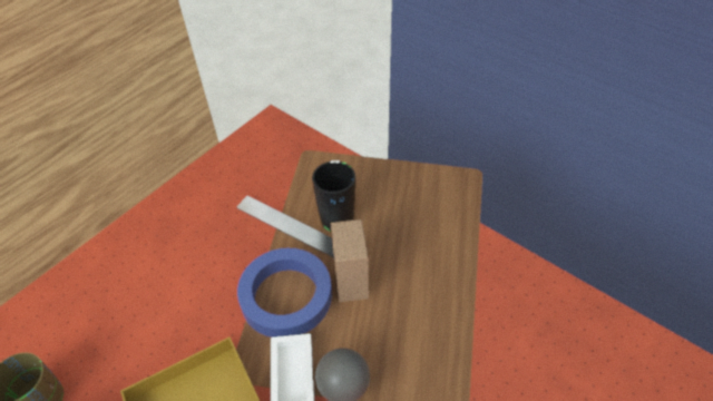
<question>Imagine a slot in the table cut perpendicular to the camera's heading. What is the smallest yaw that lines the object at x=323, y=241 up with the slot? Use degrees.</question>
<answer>32 deg</answer>
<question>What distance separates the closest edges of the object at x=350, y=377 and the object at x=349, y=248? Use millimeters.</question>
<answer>75 mm</answer>
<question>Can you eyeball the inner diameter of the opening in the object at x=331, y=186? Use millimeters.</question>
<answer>48 mm</answer>
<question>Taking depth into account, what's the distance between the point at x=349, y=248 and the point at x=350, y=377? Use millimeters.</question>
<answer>135 mm</answer>
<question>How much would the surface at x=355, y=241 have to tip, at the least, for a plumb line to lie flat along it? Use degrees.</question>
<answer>90 deg</answer>
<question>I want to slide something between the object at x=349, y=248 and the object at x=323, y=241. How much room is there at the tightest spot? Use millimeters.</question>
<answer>7 mm</answer>
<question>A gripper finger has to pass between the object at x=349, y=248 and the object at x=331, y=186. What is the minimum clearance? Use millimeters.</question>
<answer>46 mm</answer>
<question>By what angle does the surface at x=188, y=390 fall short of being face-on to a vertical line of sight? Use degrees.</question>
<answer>0 deg</answer>
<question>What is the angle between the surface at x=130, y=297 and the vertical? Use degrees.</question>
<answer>90 deg</answer>
